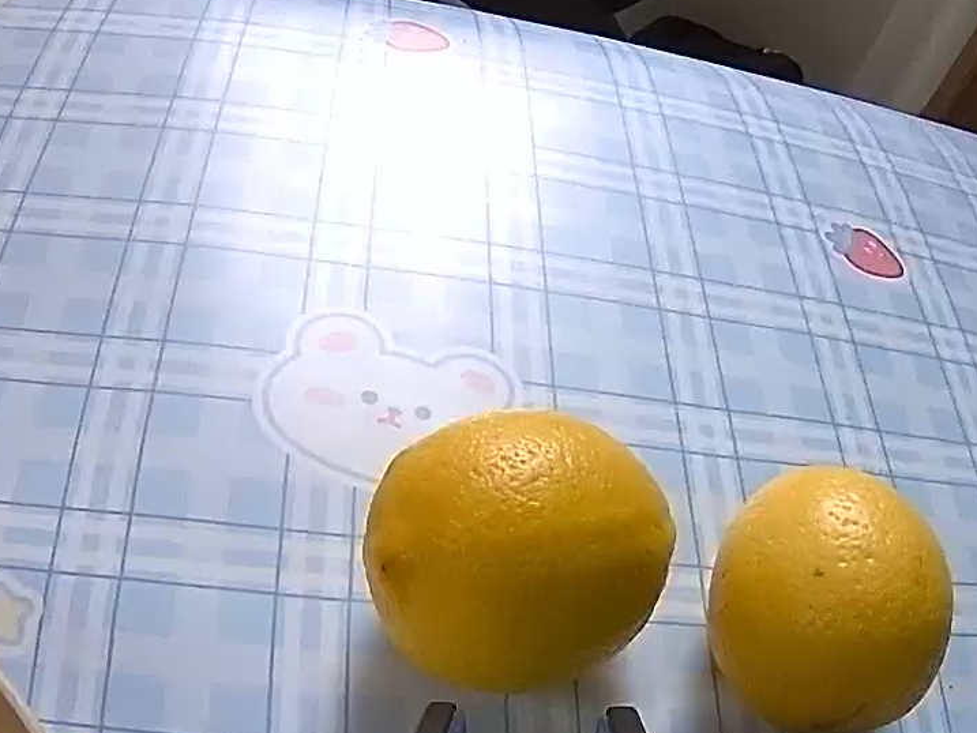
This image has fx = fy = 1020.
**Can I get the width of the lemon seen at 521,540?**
My estimate is 5.9 cm.

